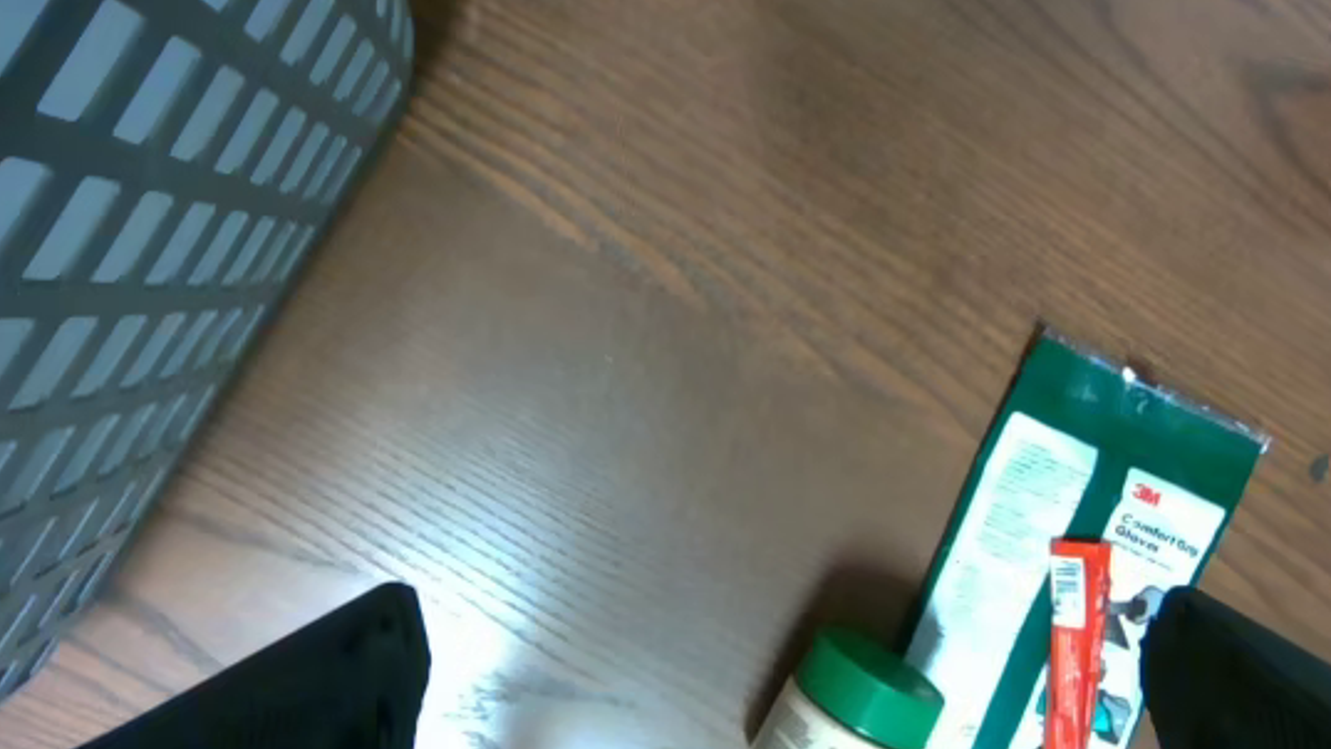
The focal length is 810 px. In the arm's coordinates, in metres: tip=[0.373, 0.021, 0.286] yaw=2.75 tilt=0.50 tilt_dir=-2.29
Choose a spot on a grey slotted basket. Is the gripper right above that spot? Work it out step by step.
Grey slotted basket: pixel (197, 33)
Going straight down, the gripper lands at: (668, 424)
Offset right in the picture ≈ -0.119 m
Offset up in the picture ≈ 0.107 m
Picture right, in the arm's axes = (cos(yaw), sin(yaw)) = (cos(2.75), sin(2.75)) = (-0.924, 0.382)
Picture up, in the arm's axes = (-sin(yaw), cos(yaw)) = (-0.382, -0.924)
Move = offset right × picture right + offset up × picture up = -0.119 × (-0.924, 0.382) + 0.107 × (-0.382, -0.924) = (0.069, -0.144) m
Target = tip + move = (0.373, 0.021) + (0.069, -0.144) = (0.442, -0.123) m
Distance to move = √(0.069² + (-0.144)²) = 0.160 m
Lined up (within 0.02 m)? 0.160 ≥ 0.02, so no
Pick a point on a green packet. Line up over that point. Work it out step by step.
Green packet: pixel (1116, 465)
Going straight down, the gripper lands at: (668, 424)
Offset right in the picture ≈ 0.227 m
Offset up in the picture ≈ -0.021 m
Picture right, in the arm's axes = (cos(yaw), sin(yaw)) = (cos(2.75), sin(2.75)) = (-0.924, 0.382)
Picture up, in the arm's axes = (-sin(yaw), cos(yaw)) = (-0.382, -0.924)
Move = offset right × picture right + offset up × picture up = 0.227 × (-0.924, 0.382) + (-0.021) × (-0.382, -0.924) = (-0.202, 0.106) m
Target = tip + move = (0.373, 0.021) + (-0.202, 0.106) = (0.171, 0.127) m
Distance to move = √((-0.202)² + 0.106²) = 0.228 m
Lined up to begin with (within 0.02 m)? 0.228 ≥ 0.02, so no
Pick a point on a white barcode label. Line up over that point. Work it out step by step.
White barcode label: pixel (1067, 581)
Going straight down, the gripper lands at: (668, 424)
Offset right in the picture ≈ 0.197 m
Offset up in the picture ≈ -0.078 m
Picture right, in the arm's axes = (cos(yaw), sin(yaw)) = (cos(2.75), sin(2.75)) = (-0.924, 0.382)
Picture up, in the arm's axes = (-sin(yaw), cos(yaw)) = (-0.382, -0.924)
Move = offset right × picture right + offset up × picture up = 0.197 × (-0.924, 0.382) + (-0.078) × (-0.382, -0.924) = (-0.152, 0.147) m
Target = tip + move = (0.373, 0.021) + (-0.152, 0.147) = (0.221, 0.168) m
Distance to move = √((-0.152)² + 0.147²) = 0.211 m
Lined up to begin with (within 0.02 m)? 0.211 ≥ 0.02, so no
